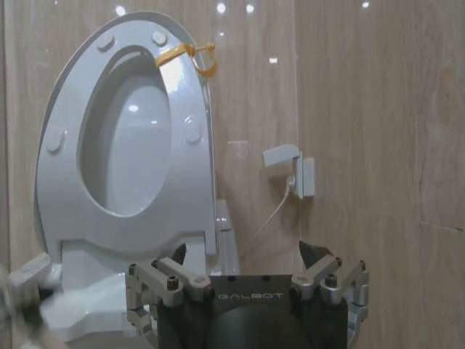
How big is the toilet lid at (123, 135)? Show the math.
Real span ≈ 35.9 cm
Edges: (41, 139), (211, 131)
Apparent span = sqrt((211 - 41)^2 + (139 - 131)^2) = 170 px
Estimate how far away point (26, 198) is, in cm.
81.0
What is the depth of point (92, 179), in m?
0.52
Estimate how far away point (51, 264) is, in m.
0.54
